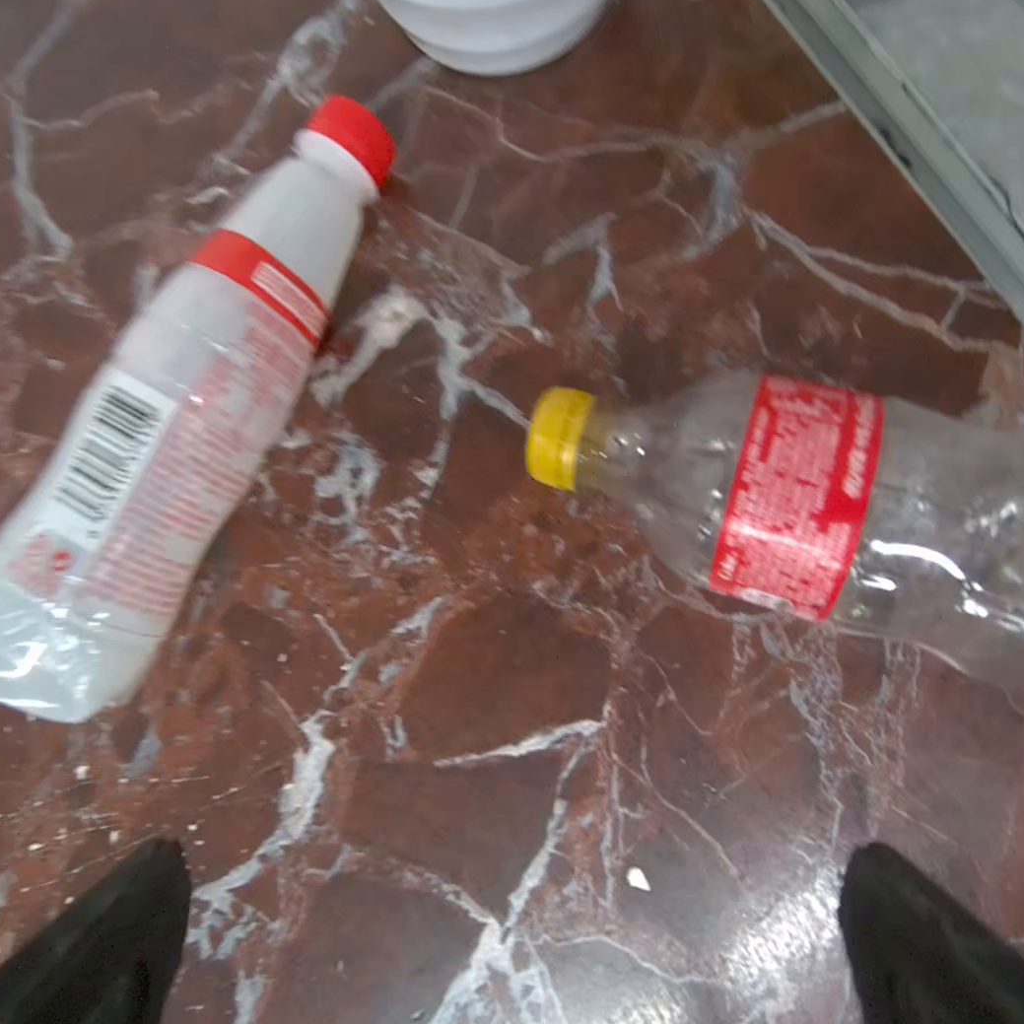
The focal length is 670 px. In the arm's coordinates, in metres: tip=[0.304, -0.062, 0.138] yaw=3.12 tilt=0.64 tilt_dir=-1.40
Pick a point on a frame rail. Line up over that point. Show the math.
Frame rail: pixel (914, 115)
Spot straight below the gripper: (565, 722)
Offset right in the picture ≈ 0.127 m
Offset up in the picture ≈ 0.200 m
Picture right, in the arm's axes = (cos(yaw), sin(yaw)) = (cos(3.12), sin(3.12)) = (-1.000, 0.022)
Picture up, in the arm's axes = (-sin(yaw), cos(yaw)) = (-0.022, -1.000)
Move = offset right · picture right + offset up · picture up = 0.127 · (-1.000, 0.022) + 0.200 · (-0.022, -1.000) = (-0.131, -0.197) m
Goal = tip + move = (0.304, -0.062) + (-0.131, -0.197) = (0.173, -0.259) m
Distance to move = √((-0.131)² + (-0.197)²) = 0.237 m
Lined up to begin with (within 0.02 m)? 0.237 ≥ 0.02, so no
